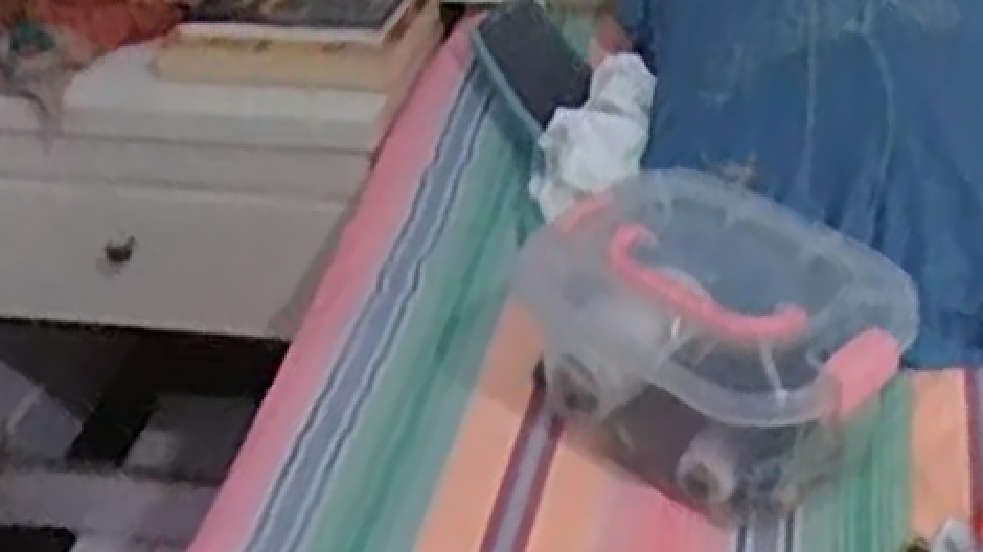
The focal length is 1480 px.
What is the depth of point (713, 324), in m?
0.749
